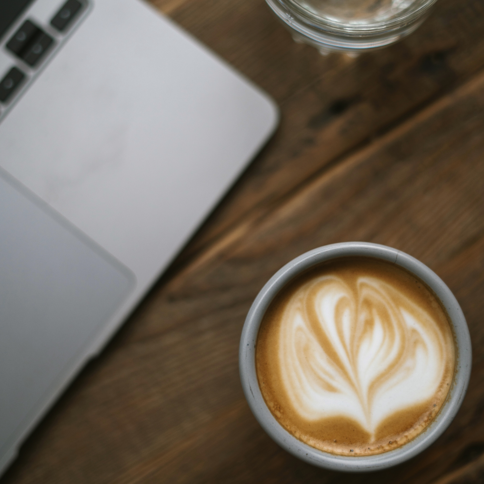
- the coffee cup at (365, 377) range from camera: 26.1 cm
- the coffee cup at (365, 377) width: 8.9 cm
